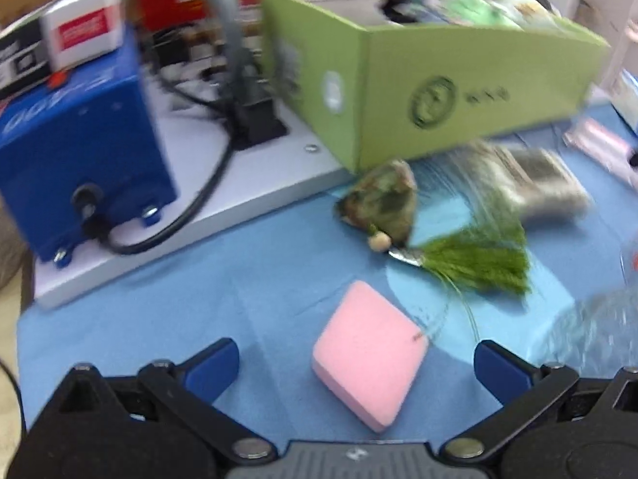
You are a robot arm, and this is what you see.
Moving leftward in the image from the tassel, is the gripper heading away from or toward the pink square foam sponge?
toward

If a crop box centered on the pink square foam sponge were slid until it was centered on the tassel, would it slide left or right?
right

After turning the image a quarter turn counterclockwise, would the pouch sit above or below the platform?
above

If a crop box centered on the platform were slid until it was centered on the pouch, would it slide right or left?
right

